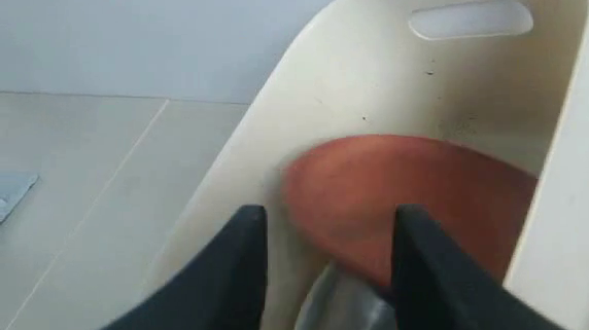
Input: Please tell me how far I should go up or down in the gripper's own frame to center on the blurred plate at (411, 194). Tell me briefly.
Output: It's 69 mm down in the gripper's frame.
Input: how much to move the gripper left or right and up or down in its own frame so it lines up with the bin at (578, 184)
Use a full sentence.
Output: It's 95 mm right and 24 mm down in the gripper's frame.
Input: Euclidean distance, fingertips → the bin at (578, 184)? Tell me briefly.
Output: 118 mm.
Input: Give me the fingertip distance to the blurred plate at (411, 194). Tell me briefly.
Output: The fingertips are 158 mm from the blurred plate at (411, 194).
